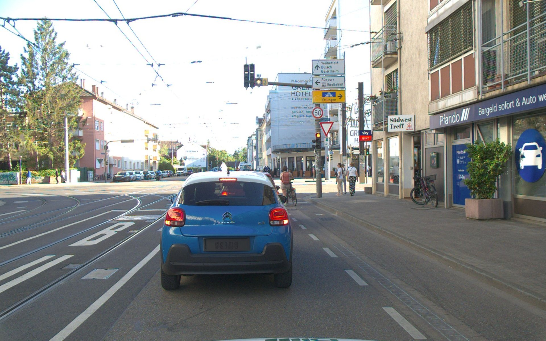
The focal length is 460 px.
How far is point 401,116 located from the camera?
1775 cm

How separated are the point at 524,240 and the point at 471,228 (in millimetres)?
1755

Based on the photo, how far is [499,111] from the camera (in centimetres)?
1110

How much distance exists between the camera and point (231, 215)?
18.1 feet

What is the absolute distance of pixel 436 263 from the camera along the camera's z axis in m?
7.38

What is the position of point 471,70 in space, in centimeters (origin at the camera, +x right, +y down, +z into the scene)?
(516, -246, 1222)

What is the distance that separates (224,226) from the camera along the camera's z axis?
5536 mm

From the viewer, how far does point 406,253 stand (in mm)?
8363

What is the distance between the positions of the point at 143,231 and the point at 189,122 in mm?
31597

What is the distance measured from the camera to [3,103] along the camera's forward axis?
5767 cm

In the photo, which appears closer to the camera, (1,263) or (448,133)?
(1,263)

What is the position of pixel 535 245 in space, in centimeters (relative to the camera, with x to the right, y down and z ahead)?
(440, 127, 781)

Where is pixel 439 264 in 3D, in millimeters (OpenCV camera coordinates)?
(2614, 1480, 7395)

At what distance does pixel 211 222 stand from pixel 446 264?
405 cm

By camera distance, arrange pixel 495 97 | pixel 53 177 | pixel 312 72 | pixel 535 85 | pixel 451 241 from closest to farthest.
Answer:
pixel 451 241, pixel 535 85, pixel 495 97, pixel 312 72, pixel 53 177

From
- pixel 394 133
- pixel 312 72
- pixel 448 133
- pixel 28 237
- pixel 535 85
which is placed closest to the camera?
pixel 535 85

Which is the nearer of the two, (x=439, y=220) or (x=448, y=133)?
(x=439, y=220)

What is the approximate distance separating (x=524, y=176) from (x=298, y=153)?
60931 millimetres

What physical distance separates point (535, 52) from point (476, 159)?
303cm

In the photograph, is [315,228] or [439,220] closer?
[439,220]

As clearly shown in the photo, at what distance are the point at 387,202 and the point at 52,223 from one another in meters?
11.6

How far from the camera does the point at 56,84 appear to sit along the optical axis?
194 feet

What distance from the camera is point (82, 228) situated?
12.1 m
